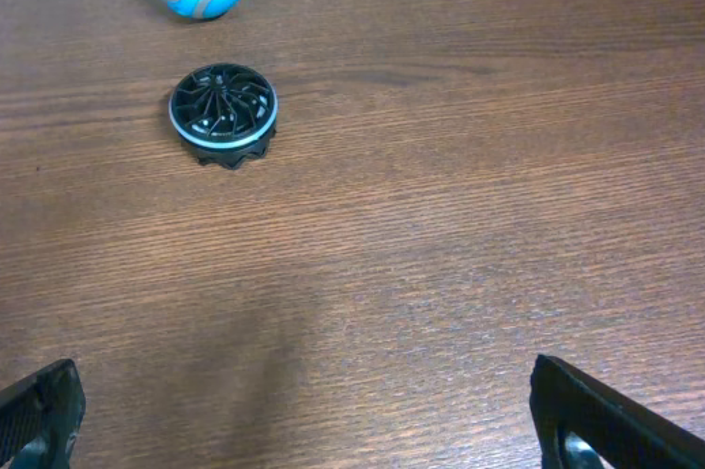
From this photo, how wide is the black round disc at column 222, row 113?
0.051 m.
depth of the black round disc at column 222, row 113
0.209 m.
